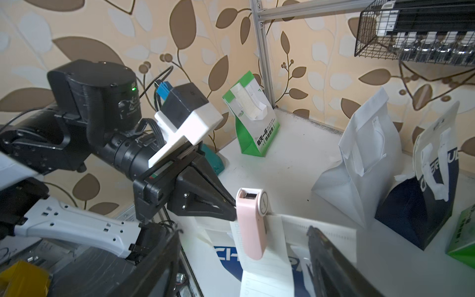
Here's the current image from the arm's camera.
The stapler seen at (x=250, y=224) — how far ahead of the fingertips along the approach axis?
2.5 in
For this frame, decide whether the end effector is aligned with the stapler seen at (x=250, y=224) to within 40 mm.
no
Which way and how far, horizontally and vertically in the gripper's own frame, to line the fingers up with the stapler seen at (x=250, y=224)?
0.4 in to the right, 2.5 in down
